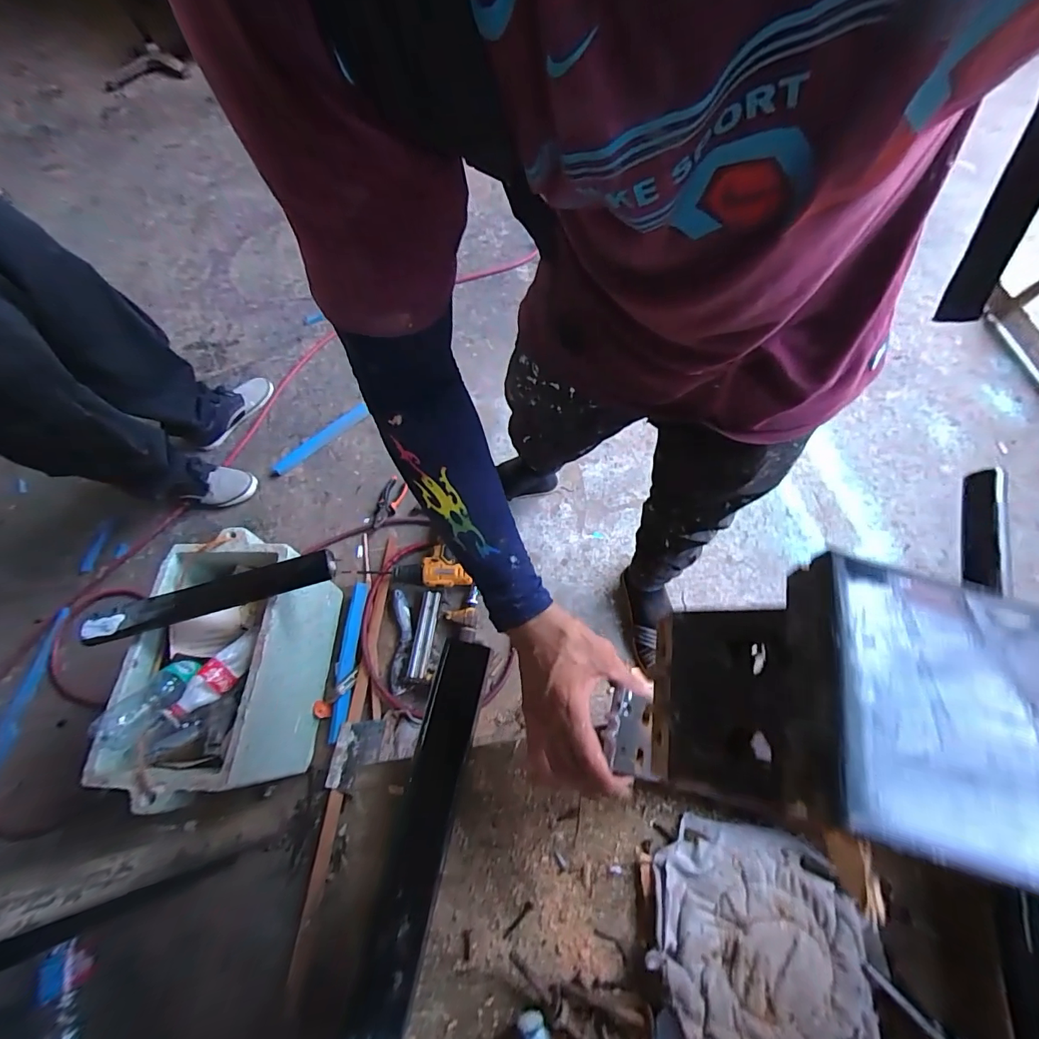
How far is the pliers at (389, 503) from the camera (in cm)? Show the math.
Edge pixels: (401, 481), (374, 529)
Physical size across the line of sight ≈ 14.6 cm
Size in the image = √((401 − 374)² + (529 − 481)²) = 55 px
Focal length ≈ 460 px
Distance = focal length × physical size / size in the image = 460 × 14.6 / 55 = 122.1 cm
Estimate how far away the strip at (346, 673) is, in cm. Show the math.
Edge pixels: (360, 581), (332, 745)
Physical size across the line of sight ≈ 37.5 cm
Size in the image = √((360 − 332)² + (745 − 581)²) = 166 px
Distance = focal length × physical size / size in the image = 460 × 37.5 / 166 = 103.9 cm
